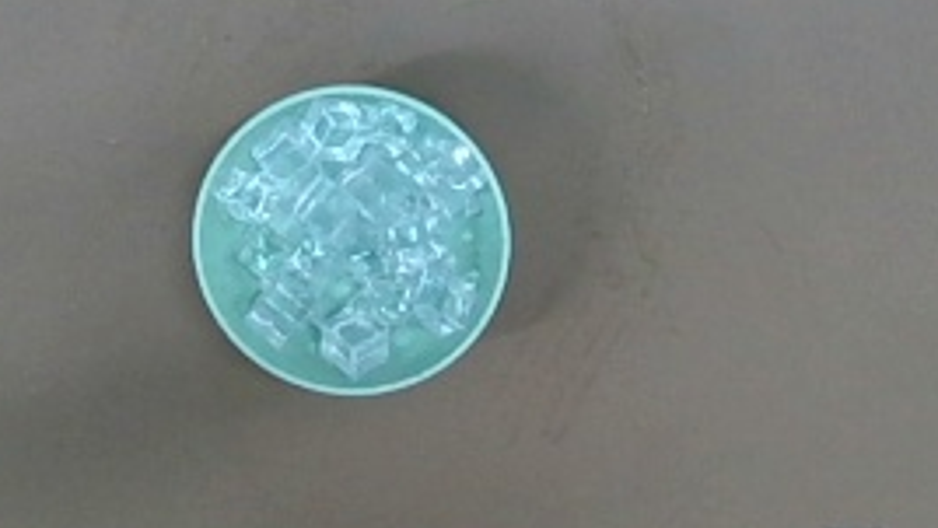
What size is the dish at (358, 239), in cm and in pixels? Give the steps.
Physical size ≈ 13.6 cm
Opposite edges: (208, 168), (496, 312)
Size in the image = √((496 − 208)² + (312 − 168)²) = 322 px
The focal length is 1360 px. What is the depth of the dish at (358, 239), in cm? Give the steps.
Depth = focal length × physical size ÷ size in the image = 1360 × 13.6 ÷ 322 = 57.4 cm
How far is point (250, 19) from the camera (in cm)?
61.1
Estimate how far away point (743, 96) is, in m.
0.615
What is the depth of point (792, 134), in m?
0.618
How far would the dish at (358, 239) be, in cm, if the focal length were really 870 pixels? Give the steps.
Depth = focal length × physical size ÷ size in the image = 870 × 13.6 ÷ 322 = 36.7 cm
